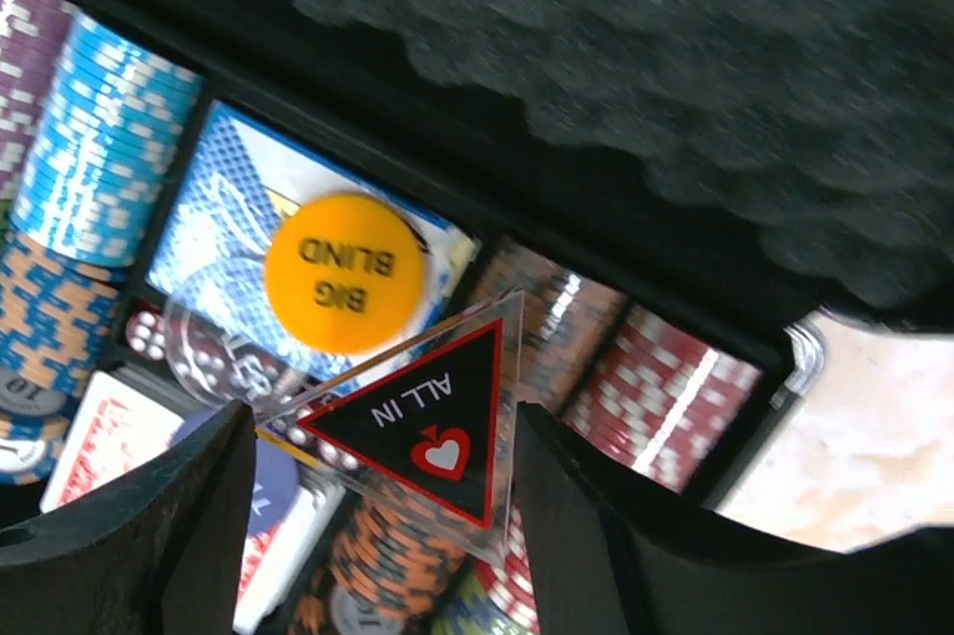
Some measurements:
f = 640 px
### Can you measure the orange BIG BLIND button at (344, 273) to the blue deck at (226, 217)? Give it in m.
Around 0.044 meters.

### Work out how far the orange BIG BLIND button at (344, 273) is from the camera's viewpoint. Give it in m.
Around 0.192 meters.

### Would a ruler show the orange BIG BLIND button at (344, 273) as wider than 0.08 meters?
No.

